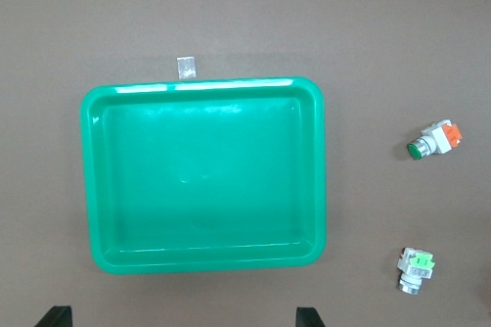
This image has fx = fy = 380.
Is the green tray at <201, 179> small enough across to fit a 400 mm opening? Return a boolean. True
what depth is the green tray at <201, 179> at Close to 549 mm.
